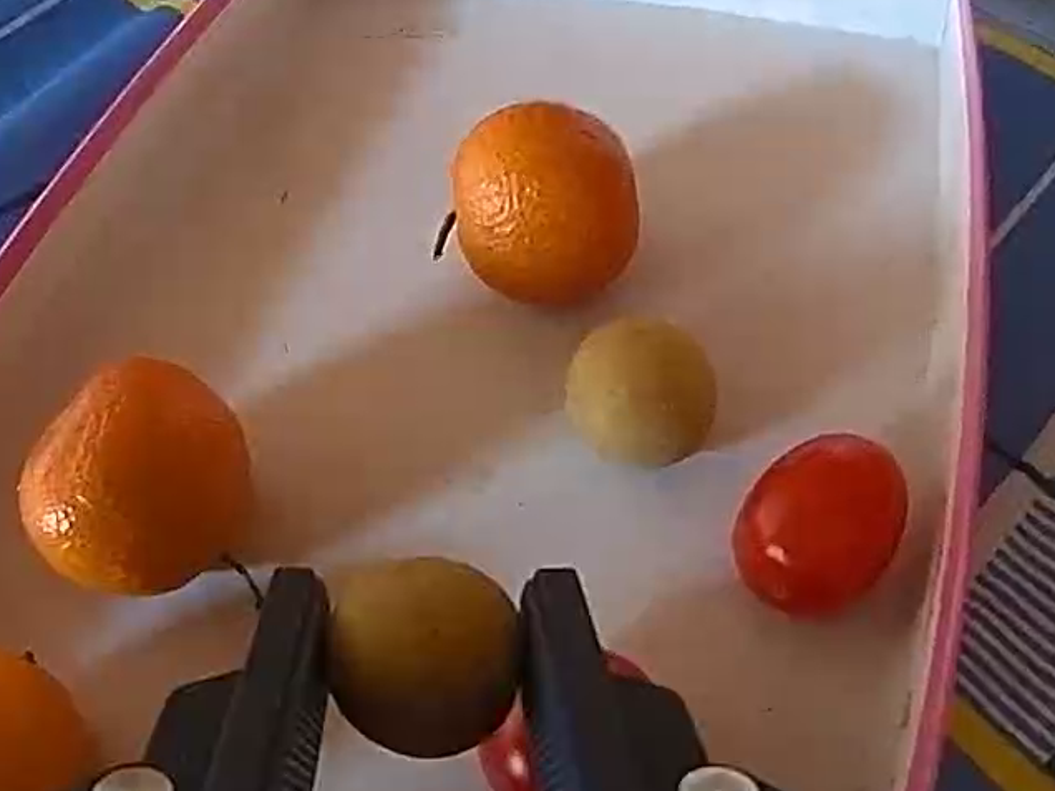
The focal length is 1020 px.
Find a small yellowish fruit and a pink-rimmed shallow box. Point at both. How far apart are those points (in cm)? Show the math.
Small yellowish fruit: at (639, 390), depth ≈ 16.8 cm
Pink-rimmed shallow box: at (967, 199), depth ≈ 17.3 cm
Difference in the image plane ≈ 7.5 cm
Depth difference = 17.3 − 16.8 = 0.5 cm
Straight-line distance = √(difference in the image plane² + depth difference²) = √(7.5² + 0.5²) = 7.5 cm
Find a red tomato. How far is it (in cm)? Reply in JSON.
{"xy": [821, 523], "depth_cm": 14.7}
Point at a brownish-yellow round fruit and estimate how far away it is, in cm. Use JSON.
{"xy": [423, 655], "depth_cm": 10.8}
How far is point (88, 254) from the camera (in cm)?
22.7
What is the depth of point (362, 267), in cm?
22.4
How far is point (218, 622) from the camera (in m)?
0.176
